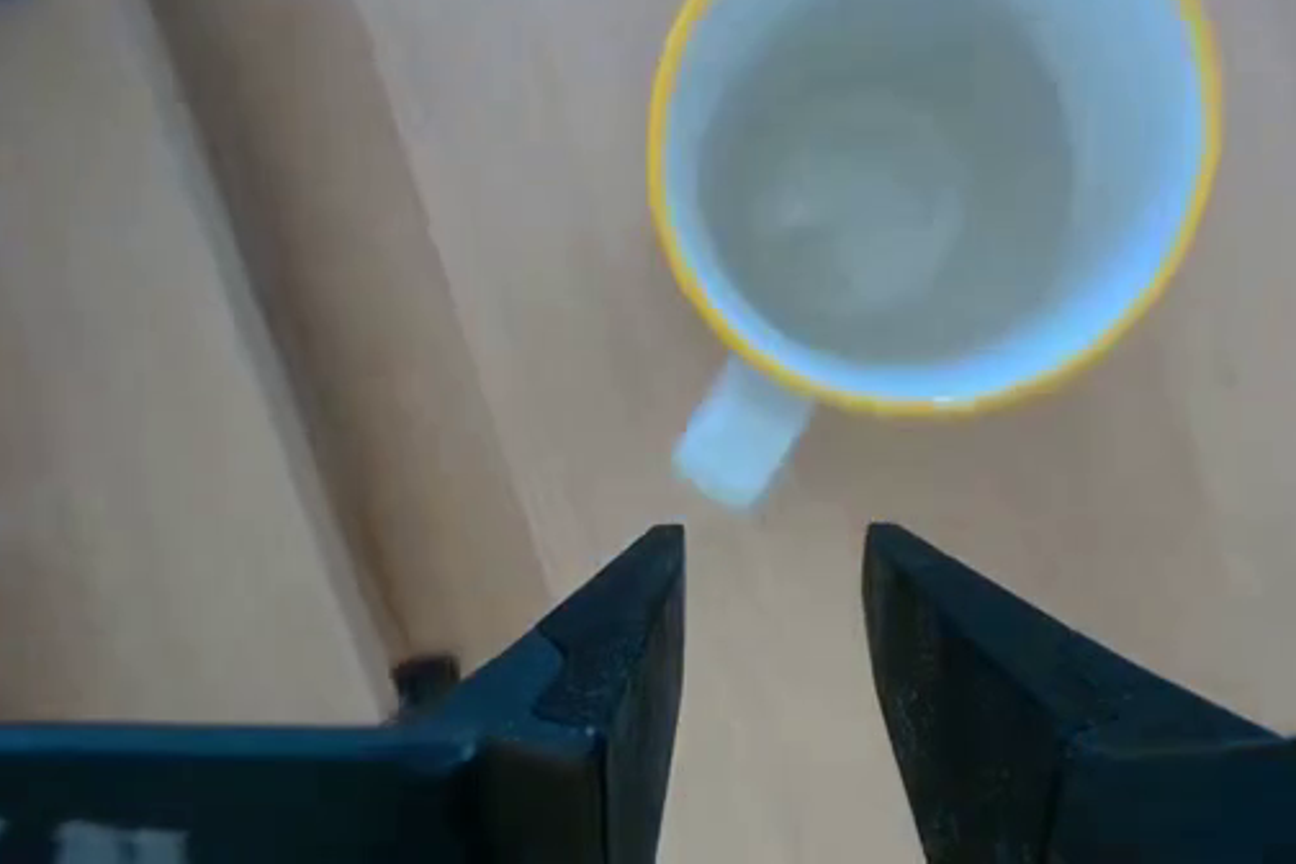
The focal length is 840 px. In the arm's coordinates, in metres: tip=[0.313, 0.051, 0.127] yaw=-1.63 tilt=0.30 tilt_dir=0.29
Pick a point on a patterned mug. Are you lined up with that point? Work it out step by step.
Patterned mug: pixel (937, 168)
Going straight down, the gripper lands at: (779, 445)
Gap right in the picture ≈ 0.043 m
Gap up in the picture ≈ 0.076 m
Picture right, in the arm's axes = (cos(yaw), sin(yaw)) = (cos(-1.63), sin(-1.63)) = (-0.059, -0.998)
Picture up, in the arm's axes = (-sin(yaw), cos(yaw)) = (0.998, -0.059)
Move = gap right × picture right + gap up × picture up = 0.043 × (-0.059, -0.998) + 0.076 × (0.998, -0.059) = (0.073, -0.047) m
Target = tip + move = (0.313, 0.051) + (0.073, -0.047) = (0.386, 0.004) m
Distance to move = √(0.073² + (-0.047)²) = 0.087 m
Lined up (within 0.02 m)? 0.087 ≥ 0.02, so no
